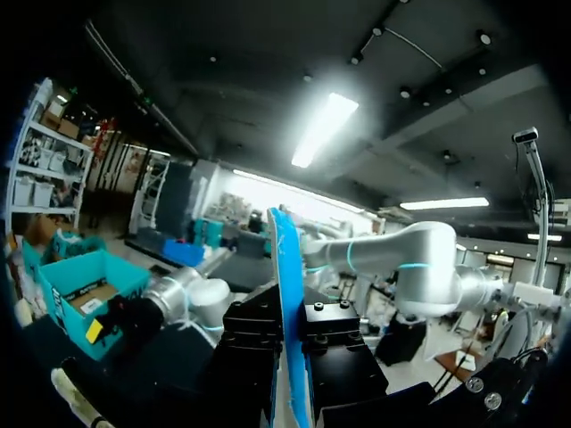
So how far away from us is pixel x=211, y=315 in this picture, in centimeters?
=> 33.5 cm
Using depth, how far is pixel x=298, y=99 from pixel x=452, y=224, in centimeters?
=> 502.0 cm
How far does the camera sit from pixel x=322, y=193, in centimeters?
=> 464.2 cm
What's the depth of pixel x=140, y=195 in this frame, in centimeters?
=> 340.2 cm
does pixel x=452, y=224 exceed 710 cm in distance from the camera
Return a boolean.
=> false
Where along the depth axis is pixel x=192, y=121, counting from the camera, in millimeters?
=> 3400 mm
